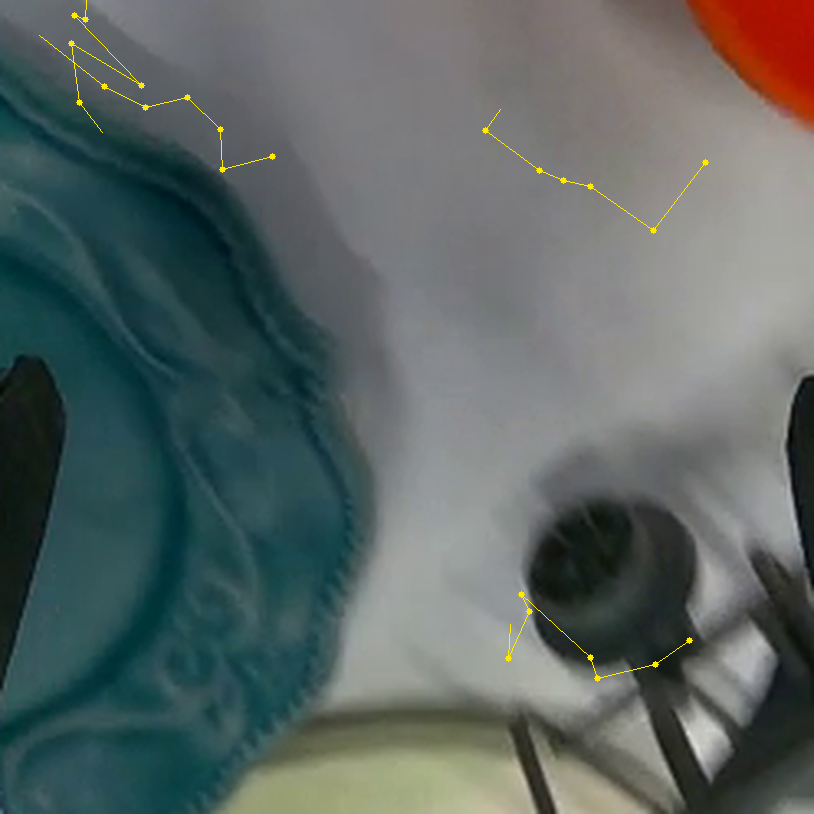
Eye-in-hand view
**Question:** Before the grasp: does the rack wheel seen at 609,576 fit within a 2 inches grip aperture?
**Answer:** Yes

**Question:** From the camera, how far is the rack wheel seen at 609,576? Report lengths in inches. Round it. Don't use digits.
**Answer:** Nine inches

